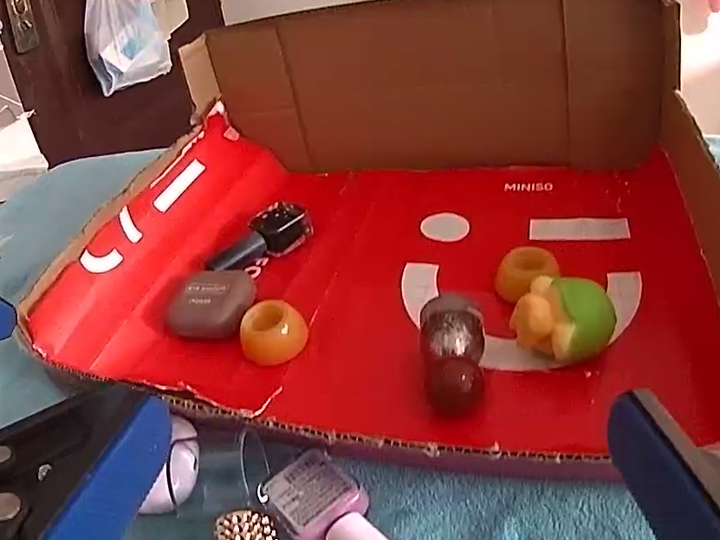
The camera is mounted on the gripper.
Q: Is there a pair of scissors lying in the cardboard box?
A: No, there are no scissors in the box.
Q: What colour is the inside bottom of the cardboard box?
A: The bottom of the box is red.
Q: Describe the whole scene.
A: An open cardboard box with white markings inside holds several small items, including a dark nail polish bottle, a rounded brown item, two yellow-orange rings, a small bottle with a dark round end and a green and yellow toy. The box rests on a blue-green fabric surface, with a pale pink bottle and other small items in front of it. Blue-padded gripper fingers show at the lower edges, and a plastic bag hangs on a dark door behind.
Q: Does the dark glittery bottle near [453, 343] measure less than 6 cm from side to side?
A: Yes.
